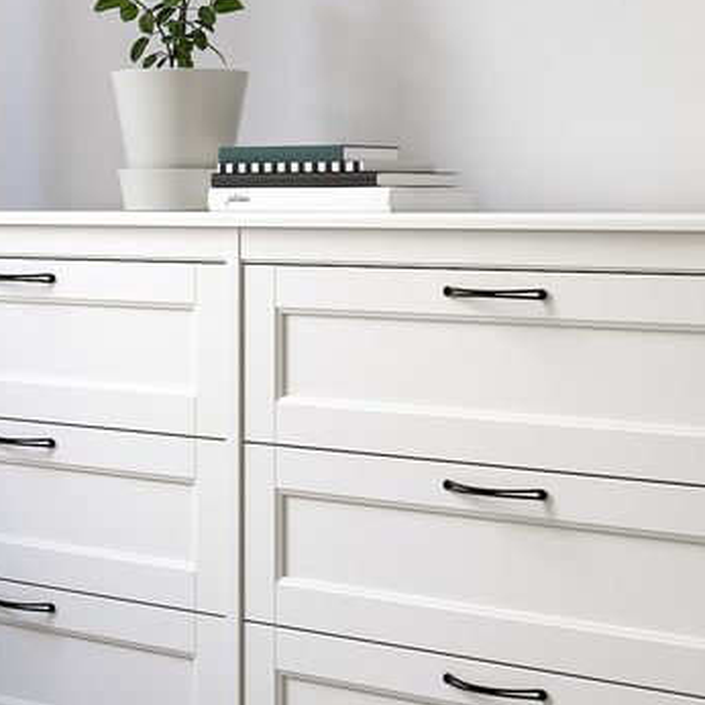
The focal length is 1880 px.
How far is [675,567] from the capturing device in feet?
6.90

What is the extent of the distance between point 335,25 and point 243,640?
1.04m

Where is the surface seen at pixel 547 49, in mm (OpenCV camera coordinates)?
(286, -444, 2754)

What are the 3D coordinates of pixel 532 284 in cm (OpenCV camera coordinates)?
(21, -8, 219)

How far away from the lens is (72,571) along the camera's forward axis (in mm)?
2699

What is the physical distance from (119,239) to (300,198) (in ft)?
0.88

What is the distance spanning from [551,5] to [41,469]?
1.01 m

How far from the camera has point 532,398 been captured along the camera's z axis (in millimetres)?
2209

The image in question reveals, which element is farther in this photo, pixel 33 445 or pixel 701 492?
pixel 33 445

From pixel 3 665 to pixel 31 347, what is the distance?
0.48 m

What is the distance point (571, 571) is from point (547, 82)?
0.87 m

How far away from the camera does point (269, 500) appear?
97.2 inches

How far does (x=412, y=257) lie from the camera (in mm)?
2307

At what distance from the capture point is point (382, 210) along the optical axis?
2.47m

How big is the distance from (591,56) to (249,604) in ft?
3.03

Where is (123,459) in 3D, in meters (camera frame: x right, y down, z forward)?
(-0.32, 0.15, 2.63)

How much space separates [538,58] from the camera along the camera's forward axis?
276cm

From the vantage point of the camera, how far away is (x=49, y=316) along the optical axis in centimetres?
273

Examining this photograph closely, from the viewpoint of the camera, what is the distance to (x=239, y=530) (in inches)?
98.5

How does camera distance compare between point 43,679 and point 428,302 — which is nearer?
point 428,302

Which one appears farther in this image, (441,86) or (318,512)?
(441,86)
